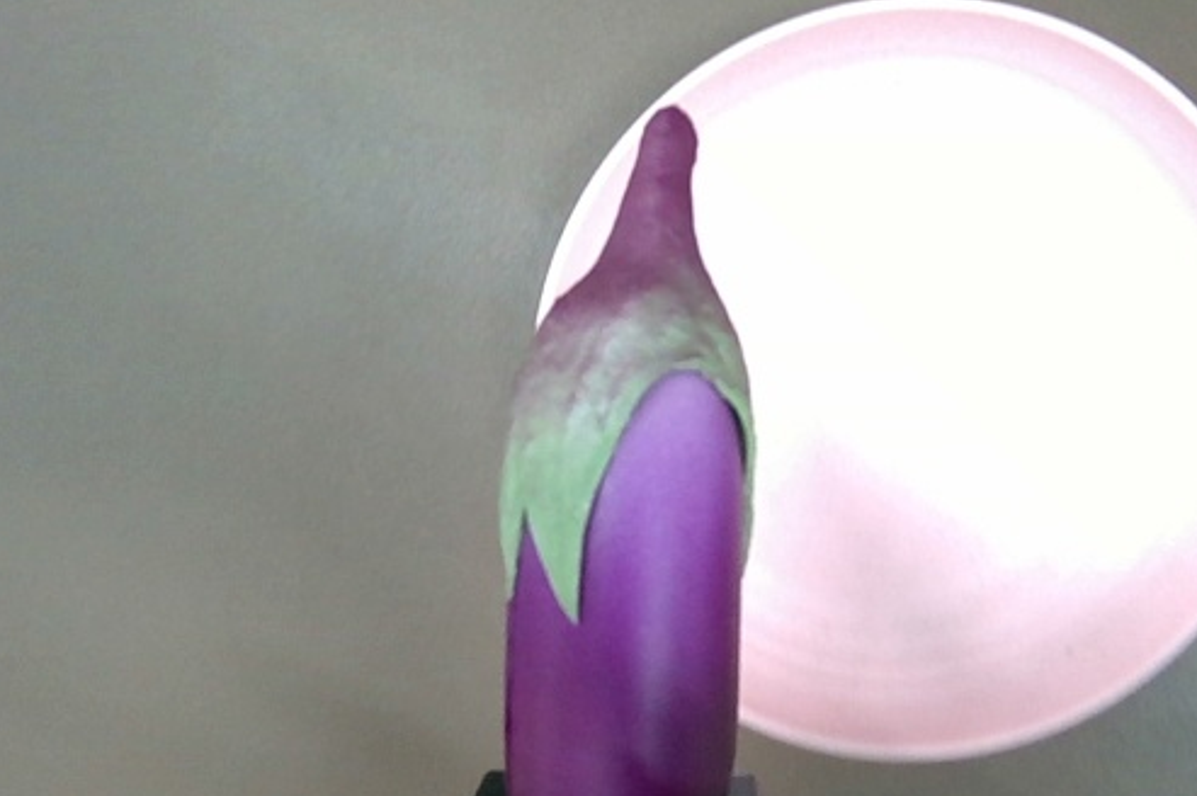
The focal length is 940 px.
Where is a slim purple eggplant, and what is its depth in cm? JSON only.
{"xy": [630, 442], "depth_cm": 12.4}
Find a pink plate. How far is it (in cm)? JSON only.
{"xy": [996, 260], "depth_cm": 25.8}
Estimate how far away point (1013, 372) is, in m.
0.259
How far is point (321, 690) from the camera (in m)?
0.297
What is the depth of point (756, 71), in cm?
24.6
